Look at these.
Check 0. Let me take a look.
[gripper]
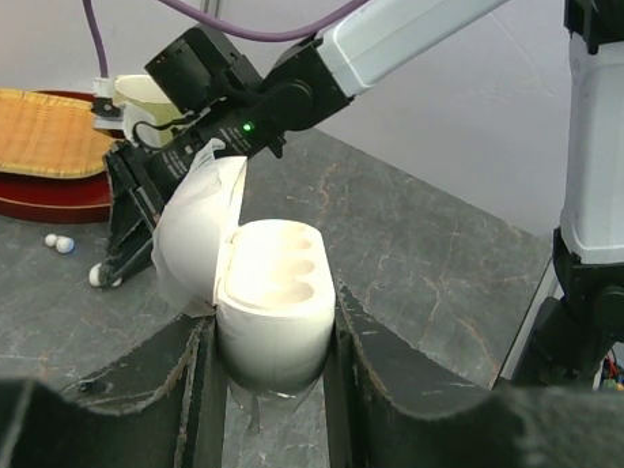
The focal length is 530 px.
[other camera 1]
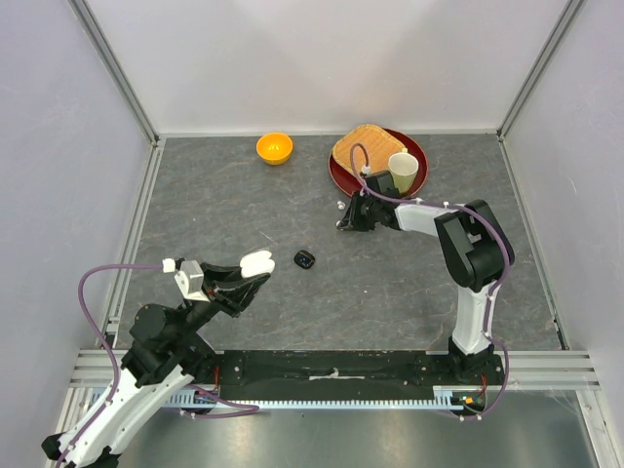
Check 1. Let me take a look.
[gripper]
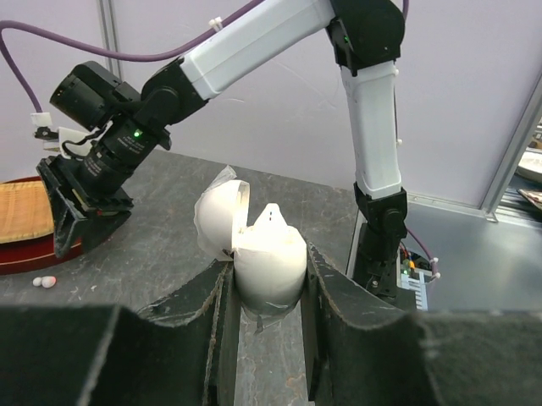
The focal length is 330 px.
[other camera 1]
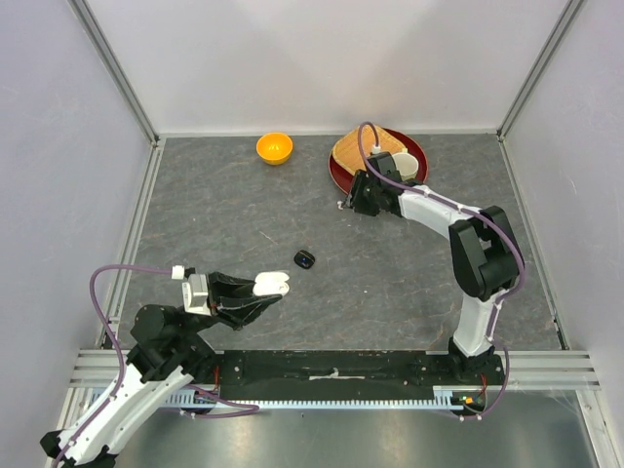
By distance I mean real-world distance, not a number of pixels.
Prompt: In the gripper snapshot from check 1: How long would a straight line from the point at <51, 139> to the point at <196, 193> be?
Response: Around 34.0 cm

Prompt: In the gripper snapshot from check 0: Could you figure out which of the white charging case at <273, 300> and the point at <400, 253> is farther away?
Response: The point at <400, 253>

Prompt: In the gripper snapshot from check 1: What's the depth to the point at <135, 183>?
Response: Around 76.3 cm

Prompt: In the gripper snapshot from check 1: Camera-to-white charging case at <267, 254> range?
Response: Around 9.8 cm

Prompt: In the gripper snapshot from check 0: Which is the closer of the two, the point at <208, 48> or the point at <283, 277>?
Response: The point at <283, 277>

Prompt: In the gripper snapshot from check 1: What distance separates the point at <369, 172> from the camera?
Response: Around 46.9 cm

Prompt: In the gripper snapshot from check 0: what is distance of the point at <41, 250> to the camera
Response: Around 51.5 cm

